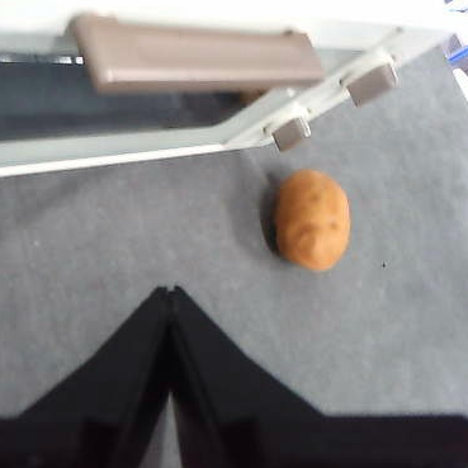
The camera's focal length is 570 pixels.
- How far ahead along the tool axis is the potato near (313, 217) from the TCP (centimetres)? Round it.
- 32 centimetres
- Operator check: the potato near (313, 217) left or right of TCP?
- Right
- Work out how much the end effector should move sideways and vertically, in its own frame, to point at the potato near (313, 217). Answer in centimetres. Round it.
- Right: 12 centimetres, down: 11 centimetres
